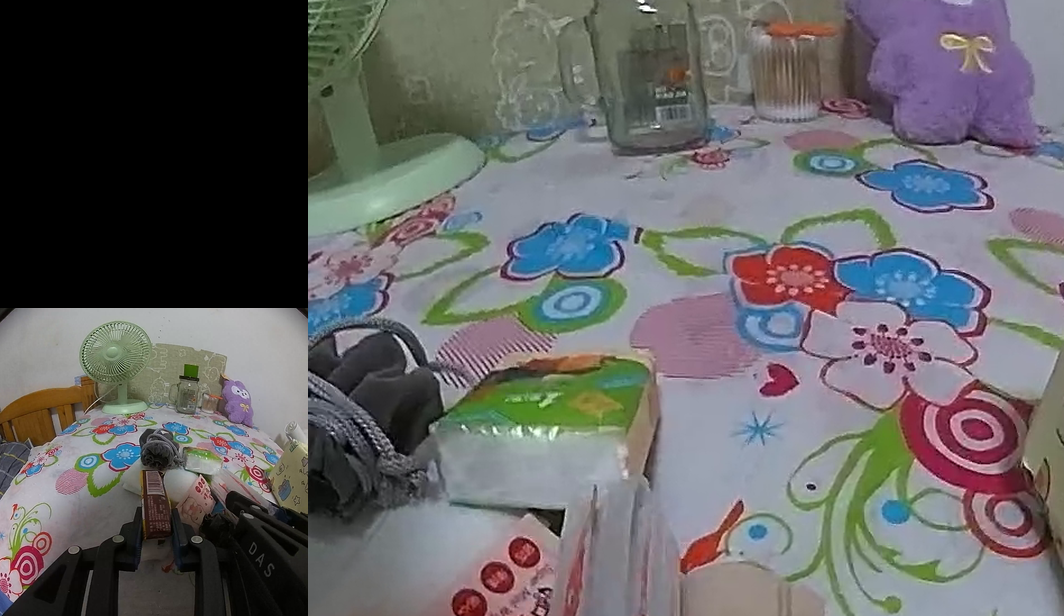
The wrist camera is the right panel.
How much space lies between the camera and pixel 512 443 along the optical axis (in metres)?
0.168

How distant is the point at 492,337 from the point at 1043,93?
0.600 m

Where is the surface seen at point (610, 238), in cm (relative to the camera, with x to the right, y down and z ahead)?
(-3.9, -3.8, 37.2)

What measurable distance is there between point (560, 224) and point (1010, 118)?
34.4 cm

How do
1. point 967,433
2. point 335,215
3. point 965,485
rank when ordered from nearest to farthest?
1. point 965,485
2. point 967,433
3. point 335,215

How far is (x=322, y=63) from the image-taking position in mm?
397

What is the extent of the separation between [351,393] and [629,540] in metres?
0.093

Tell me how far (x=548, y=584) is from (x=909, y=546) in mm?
100

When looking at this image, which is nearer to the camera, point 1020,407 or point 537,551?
point 537,551

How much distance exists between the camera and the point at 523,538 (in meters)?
0.165

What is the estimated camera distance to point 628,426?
17.4 centimetres

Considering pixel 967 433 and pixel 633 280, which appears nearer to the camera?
pixel 967 433

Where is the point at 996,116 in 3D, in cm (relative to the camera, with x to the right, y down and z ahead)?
(23.3, -15.6, 47.6)

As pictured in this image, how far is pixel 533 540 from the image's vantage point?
165 mm

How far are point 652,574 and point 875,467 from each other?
10.0 centimetres

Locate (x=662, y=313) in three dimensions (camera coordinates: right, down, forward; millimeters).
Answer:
(-10, 3, 296)

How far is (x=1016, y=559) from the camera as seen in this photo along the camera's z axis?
0.170 m

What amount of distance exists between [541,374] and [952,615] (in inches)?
5.35

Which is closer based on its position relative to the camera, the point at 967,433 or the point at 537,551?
the point at 537,551

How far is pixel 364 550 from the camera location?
0.166 m

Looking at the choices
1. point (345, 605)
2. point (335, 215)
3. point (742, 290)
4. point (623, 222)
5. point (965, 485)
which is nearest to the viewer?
point (345, 605)

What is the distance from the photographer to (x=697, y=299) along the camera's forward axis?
304 mm

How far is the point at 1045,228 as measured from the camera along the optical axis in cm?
35.6
